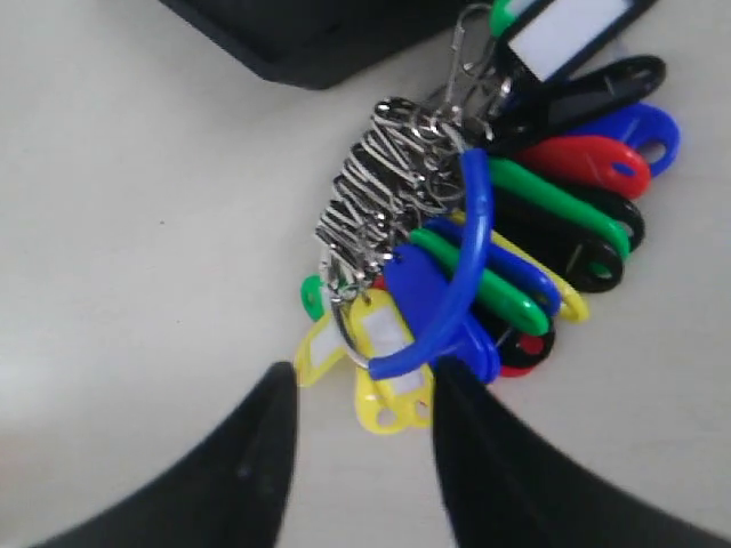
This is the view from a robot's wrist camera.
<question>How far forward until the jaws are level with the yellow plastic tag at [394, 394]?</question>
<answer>Around 5.5 cm</answer>
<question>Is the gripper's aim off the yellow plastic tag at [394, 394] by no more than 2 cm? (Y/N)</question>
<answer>N</answer>
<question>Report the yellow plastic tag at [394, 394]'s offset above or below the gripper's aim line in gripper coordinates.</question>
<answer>3.7 cm down</answer>
